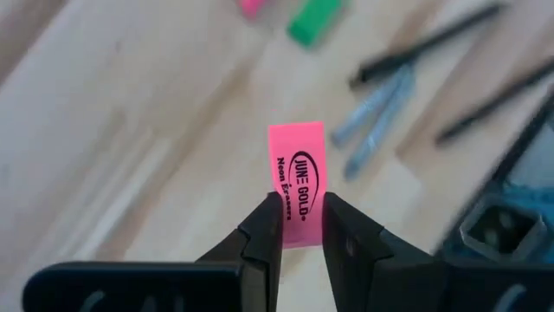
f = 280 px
Operator: Please work out how wide the pink eraser is. Report lengths in mm.
Robot: ~18 millimeters
Operator: how long is the pink eraser
Report lengths in mm.
Robot: ~45 millimeters
Operator: distance camera the pink eraser
Report lengths in mm.
Robot: ~99 millimeters
